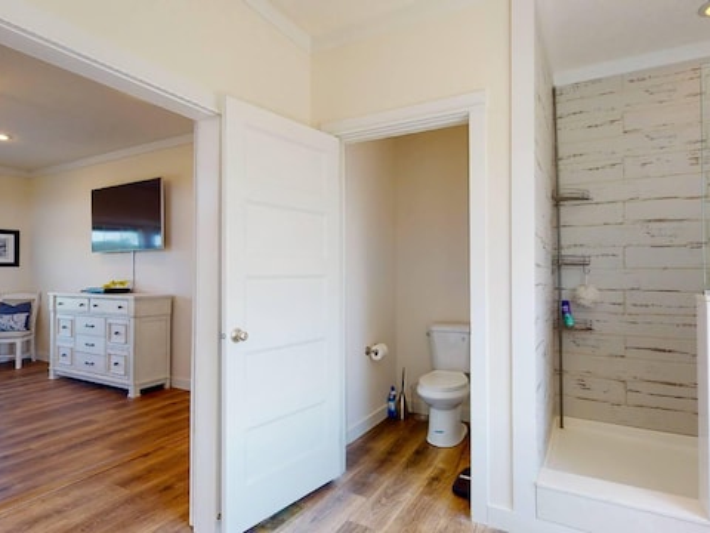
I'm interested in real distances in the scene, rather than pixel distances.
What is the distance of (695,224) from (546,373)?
50.1 inches

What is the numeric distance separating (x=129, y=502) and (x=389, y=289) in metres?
2.21

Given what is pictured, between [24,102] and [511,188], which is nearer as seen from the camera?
[511,188]

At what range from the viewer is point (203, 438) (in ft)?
6.49

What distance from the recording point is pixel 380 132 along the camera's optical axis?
238cm

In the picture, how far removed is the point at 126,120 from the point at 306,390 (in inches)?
120

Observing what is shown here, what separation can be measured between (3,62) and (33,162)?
10.2 ft

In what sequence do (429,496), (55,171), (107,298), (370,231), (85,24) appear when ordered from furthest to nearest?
(55,171)
(107,298)
(370,231)
(429,496)
(85,24)

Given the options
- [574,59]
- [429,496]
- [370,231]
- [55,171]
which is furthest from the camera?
[55,171]

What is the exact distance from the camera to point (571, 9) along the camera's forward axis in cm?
216

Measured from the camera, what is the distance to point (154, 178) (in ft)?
14.8

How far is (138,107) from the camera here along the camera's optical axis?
11.5ft

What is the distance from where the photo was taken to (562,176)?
3.02m

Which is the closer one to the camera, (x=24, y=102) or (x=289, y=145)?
(x=289, y=145)

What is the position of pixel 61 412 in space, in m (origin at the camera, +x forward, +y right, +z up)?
(3.61, -2.47, -1.22)

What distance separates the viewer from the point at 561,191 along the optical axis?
3.01 metres

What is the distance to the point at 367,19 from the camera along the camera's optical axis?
7.70 feet

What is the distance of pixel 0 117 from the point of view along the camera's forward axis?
372cm

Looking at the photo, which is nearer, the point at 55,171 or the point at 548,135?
the point at 548,135

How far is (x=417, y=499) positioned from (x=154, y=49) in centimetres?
241

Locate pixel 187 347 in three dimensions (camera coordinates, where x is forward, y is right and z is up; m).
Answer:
(4.38, -1.70, -0.82)

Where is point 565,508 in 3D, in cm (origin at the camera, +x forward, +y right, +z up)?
(194, 92, -106)

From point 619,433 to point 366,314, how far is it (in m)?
1.80
